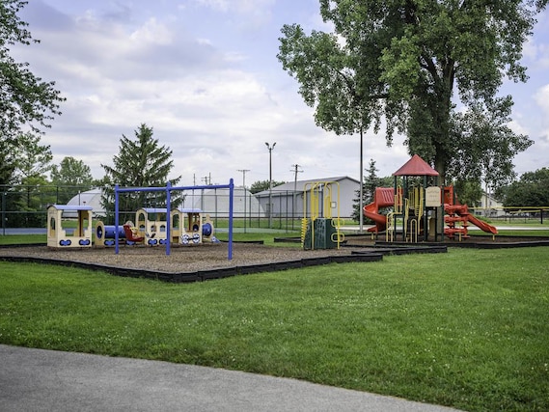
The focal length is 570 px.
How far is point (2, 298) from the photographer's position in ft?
30.3

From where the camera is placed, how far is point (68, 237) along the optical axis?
20417mm

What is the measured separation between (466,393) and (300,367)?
1.56 meters

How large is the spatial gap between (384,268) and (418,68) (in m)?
13.9

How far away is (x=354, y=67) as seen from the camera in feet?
89.9

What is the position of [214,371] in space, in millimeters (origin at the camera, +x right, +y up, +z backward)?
(-581, -1614, -5573)

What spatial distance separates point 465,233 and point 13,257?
700 inches

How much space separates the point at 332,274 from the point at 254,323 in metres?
5.01

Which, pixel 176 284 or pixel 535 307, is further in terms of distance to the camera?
pixel 176 284

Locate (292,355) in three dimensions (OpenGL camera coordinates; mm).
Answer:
(189, -1542, -5892)

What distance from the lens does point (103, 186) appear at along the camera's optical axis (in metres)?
38.0

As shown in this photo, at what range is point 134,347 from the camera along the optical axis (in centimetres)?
639

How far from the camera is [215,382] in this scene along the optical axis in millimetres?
5255

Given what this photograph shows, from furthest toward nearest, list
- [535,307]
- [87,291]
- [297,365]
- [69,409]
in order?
[87,291]
[535,307]
[297,365]
[69,409]

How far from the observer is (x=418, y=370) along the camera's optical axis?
5369 mm

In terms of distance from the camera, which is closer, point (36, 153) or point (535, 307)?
point (535, 307)

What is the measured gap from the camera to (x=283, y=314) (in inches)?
304

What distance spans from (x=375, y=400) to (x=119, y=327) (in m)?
3.68

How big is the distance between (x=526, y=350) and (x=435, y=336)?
961 mm

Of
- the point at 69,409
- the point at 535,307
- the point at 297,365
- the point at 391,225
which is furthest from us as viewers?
the point at 391,225

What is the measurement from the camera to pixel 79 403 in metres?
4.72

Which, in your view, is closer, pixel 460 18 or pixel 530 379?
pixel 530 379

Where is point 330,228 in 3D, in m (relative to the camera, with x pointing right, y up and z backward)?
(1.83, -0.73, -18.71)
